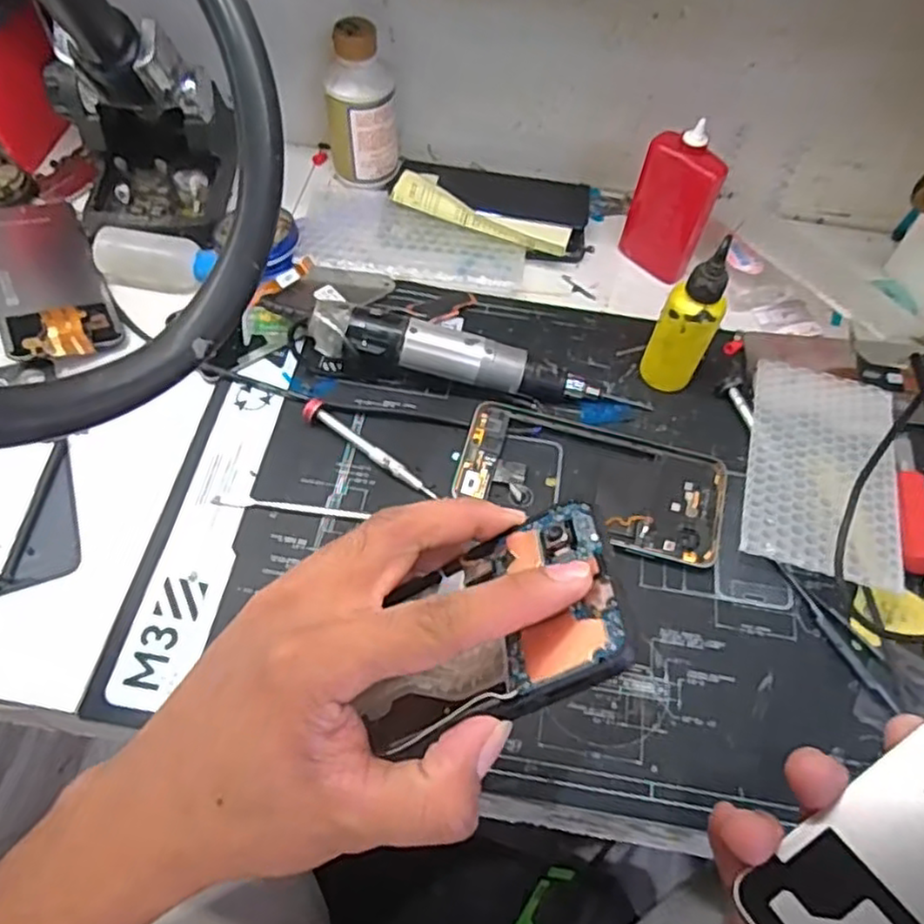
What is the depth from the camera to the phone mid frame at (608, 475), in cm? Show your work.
Edges: (462, 449), (723, 516)
True size across the view ≈ 17.4 cm
Size in pixels = √((723 − 462)² + (516 − 449)²) = 269 px
Focal length ≈ 700 px
Depth = focal length × true size / size in pixels = 700 × 17.4 / 269 = 45.3 cm
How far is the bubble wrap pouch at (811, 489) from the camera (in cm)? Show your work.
Edges: (820, 372), (822, 574)
True size across the view ≈ 12.8 cm
Size in pixels = √((822 − 820)² + (574 − 372)²) = 202 px
Depth = focal length × true size / size in pixels = 700 × 12.8 / 202 = 44.4 cm
